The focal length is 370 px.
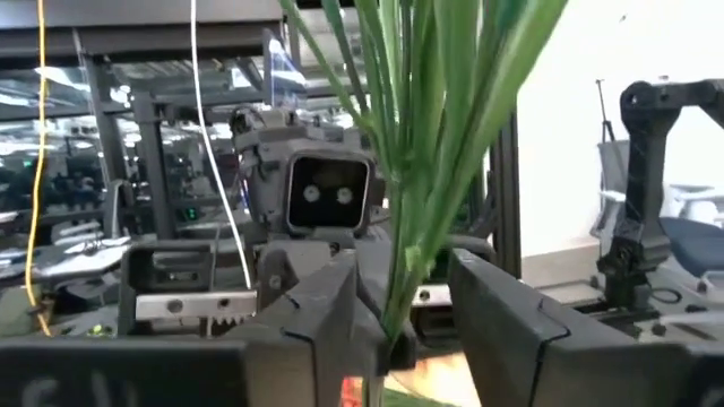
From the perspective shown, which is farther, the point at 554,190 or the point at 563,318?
the point at 554,190

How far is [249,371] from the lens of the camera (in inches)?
1.41

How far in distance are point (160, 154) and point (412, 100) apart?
40.56 inches

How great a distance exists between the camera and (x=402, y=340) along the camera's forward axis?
11.8 centimetres

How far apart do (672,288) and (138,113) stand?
1213mm

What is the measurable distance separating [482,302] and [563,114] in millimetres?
3595

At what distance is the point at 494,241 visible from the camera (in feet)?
1.980

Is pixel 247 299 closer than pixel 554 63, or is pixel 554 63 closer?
pixel 247 299

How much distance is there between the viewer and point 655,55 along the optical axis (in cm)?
271.5

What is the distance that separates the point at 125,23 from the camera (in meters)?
2.481

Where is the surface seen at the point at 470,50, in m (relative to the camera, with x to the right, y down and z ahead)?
(0.022, -0.033, 0.076)

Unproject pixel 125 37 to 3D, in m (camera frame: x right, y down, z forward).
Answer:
(-1.715, -1.208, 2.582)

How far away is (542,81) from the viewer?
10.301 ft

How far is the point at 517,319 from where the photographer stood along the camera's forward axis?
66 mm

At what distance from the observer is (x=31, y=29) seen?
2525 mm

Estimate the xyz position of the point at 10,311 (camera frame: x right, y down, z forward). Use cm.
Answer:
(-236.5, 69.7, 242.1)

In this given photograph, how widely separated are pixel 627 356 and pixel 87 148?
383.9 centimetres

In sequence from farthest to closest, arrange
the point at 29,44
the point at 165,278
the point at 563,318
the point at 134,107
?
the point at 29,44, the point at 134,107, the point at 165,278, the point at 563,318

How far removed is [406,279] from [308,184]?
4.16 inches

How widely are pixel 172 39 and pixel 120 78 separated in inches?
25.54

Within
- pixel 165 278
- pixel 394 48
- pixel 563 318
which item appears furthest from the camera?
pixel 165 278

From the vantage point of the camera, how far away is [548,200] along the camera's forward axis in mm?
3245
